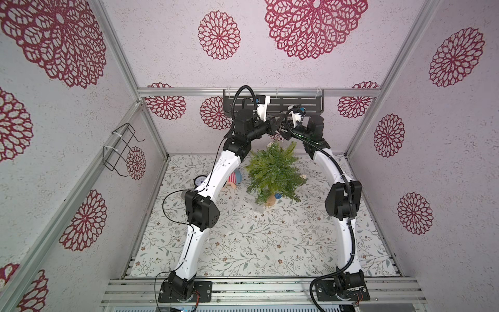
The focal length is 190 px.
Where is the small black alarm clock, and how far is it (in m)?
(199, 179), 1.075 m
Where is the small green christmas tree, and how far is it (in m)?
(273, 171), 0.764 m
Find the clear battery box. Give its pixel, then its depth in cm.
(256, 207), 96.2 cm
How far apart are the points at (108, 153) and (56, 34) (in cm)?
37.0
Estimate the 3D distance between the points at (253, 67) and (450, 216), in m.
0.941
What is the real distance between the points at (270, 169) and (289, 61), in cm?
49.5
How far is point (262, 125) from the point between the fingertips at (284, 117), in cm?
11.9
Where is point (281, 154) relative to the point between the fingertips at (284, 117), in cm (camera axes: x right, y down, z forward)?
-0.8, 14.5, 2.8
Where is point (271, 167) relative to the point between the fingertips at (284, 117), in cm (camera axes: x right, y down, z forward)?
-5.1, 20.0, -0.6
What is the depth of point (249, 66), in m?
0.872
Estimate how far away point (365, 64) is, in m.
0.871
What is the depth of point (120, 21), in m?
0.743
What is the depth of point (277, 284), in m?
0.785
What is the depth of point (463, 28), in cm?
60.9
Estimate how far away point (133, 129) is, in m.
0.871
